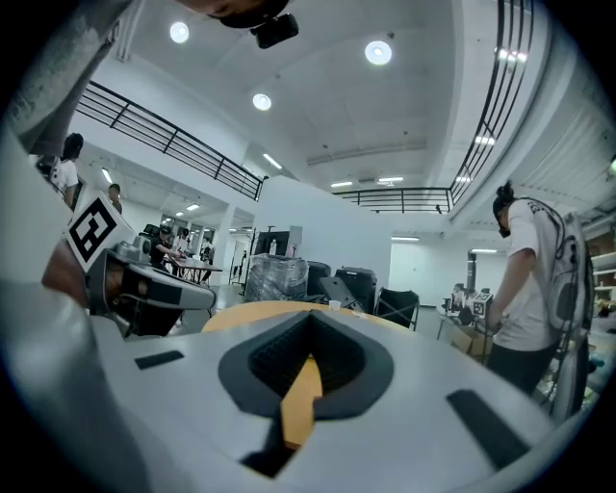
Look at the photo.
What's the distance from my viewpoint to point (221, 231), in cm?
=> 393.8
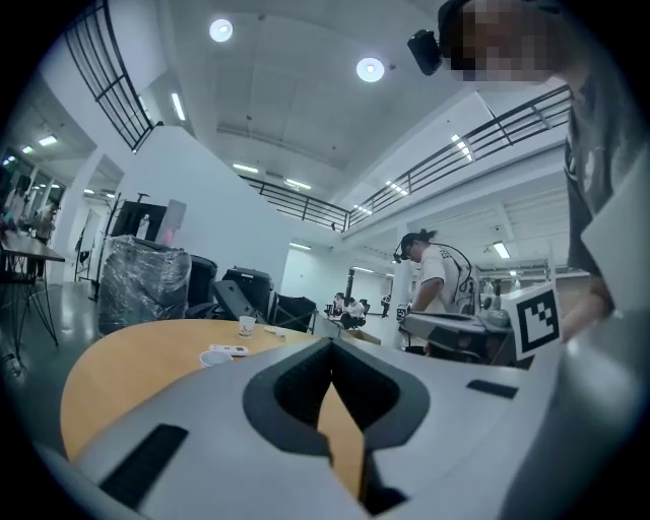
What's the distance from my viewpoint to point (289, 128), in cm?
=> 419.7
